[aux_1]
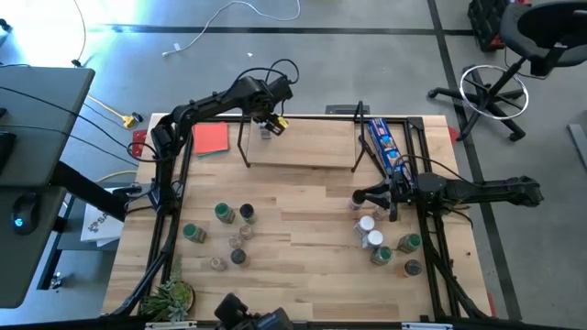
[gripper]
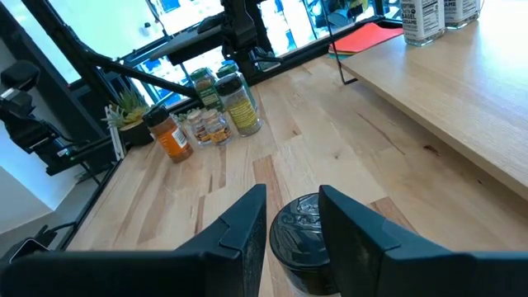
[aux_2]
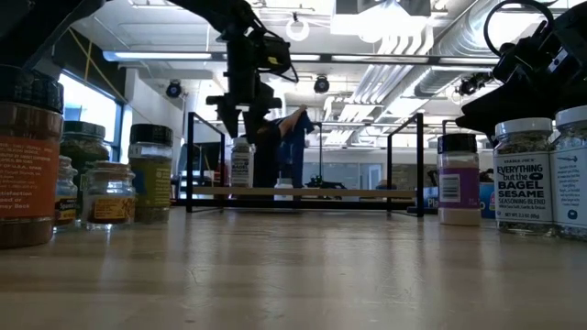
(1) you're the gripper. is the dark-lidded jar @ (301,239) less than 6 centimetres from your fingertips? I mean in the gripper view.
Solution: Yes.
